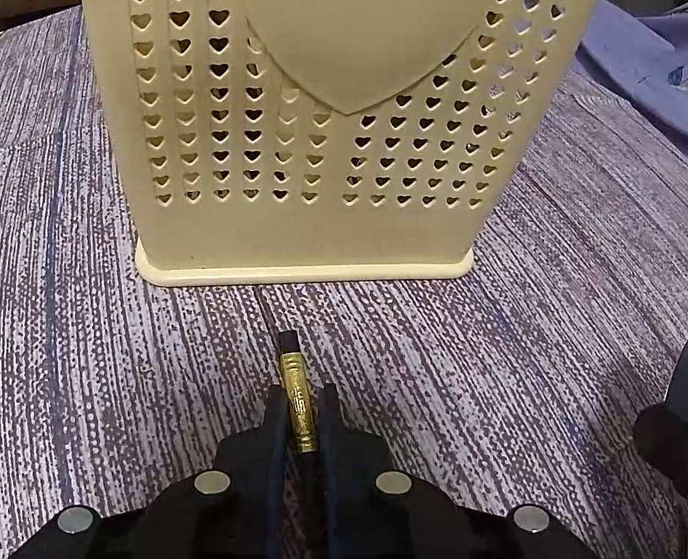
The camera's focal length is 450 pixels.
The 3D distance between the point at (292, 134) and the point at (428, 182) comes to 0.046 m.
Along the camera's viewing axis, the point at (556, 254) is 0.199 m out.
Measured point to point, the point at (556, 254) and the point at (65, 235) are 0.221 m apart.
